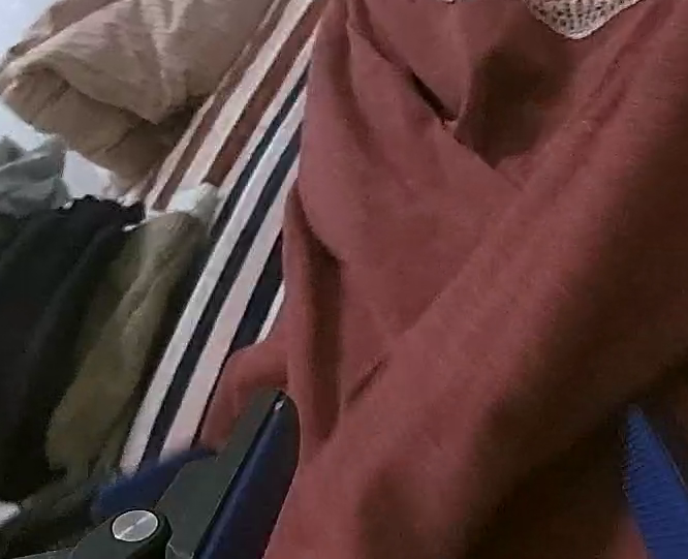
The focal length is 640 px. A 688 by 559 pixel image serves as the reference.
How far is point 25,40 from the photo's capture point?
76.5cm

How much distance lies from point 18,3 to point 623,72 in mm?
2842

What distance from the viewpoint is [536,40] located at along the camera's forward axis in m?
0.217

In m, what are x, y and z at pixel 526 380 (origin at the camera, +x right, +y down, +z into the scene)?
(0.035, 0.020, 0.118)

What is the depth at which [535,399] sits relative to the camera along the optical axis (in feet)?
0.385

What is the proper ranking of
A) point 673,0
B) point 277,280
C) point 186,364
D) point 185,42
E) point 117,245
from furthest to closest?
point 185,42 > point 117,245 > point 186,364 > point 277,280 > point 673,0

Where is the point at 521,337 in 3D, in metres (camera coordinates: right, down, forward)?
(0.034, 0.011, 0.120)

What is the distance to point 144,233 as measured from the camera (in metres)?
0.498

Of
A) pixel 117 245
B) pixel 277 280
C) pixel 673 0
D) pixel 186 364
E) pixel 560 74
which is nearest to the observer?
pixel 673 0

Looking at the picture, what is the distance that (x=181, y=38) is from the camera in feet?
2.554

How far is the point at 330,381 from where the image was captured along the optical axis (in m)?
0.218

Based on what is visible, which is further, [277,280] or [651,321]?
[277,280]

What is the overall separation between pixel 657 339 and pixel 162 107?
2.587 ft

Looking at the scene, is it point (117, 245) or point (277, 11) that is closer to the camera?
point (117, 245)

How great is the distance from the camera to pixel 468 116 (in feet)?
0.720

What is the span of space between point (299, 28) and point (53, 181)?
1.018 feet

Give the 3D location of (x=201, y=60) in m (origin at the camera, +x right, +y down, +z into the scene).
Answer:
(-0.195, -0.284, 0.793)

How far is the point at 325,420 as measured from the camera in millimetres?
209

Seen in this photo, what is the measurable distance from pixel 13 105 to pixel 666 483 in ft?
2.837

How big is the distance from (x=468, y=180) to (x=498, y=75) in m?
0.044

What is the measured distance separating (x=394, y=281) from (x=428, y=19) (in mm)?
114

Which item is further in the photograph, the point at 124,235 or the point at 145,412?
the point at 124,235

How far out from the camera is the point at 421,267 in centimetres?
19.4
